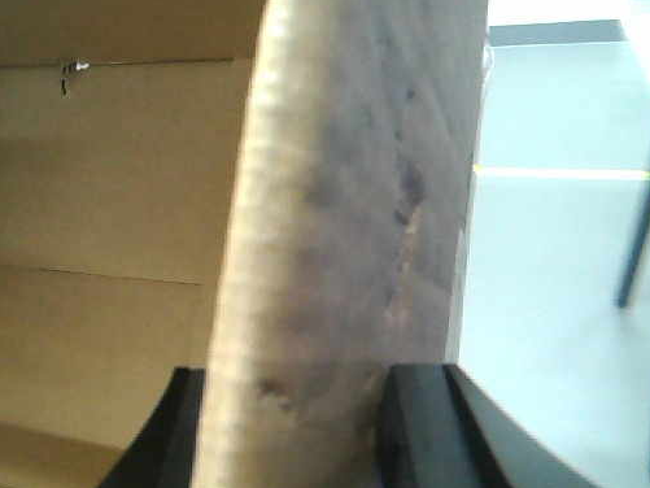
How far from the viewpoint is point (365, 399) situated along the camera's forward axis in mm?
98

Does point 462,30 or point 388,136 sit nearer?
point 388,136

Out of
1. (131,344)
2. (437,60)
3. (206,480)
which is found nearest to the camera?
(206,480)

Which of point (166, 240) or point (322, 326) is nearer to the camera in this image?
point (322, 326)

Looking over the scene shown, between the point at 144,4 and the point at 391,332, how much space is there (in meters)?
0.25

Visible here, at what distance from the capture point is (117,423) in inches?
13.99

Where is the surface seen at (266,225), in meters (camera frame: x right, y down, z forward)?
(-0.006, -0.002, 0.070)

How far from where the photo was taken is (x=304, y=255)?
0.240 feet

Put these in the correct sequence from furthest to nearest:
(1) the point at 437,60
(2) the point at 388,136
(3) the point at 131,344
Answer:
(3) the point at 131,344
(1) the point at 437,60
(2) the point at 388,136

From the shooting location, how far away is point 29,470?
0.37 metres

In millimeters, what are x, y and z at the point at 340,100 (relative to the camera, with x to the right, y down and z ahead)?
(2, -17, 78)

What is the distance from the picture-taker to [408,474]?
84mm

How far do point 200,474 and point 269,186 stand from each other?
3.2 centimetres

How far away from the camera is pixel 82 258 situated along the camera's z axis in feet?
1.27

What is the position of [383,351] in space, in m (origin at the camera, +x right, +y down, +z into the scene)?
(0.010, 0.018, 0.110)

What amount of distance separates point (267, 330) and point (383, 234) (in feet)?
0.13

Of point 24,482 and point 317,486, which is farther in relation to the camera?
point 24,482

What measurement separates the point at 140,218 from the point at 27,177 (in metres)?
0.09

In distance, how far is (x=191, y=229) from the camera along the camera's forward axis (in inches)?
14.51

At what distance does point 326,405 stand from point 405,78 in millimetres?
58

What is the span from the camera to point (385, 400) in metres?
0.10

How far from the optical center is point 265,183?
7.1 cm

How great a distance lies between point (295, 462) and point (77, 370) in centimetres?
33.0
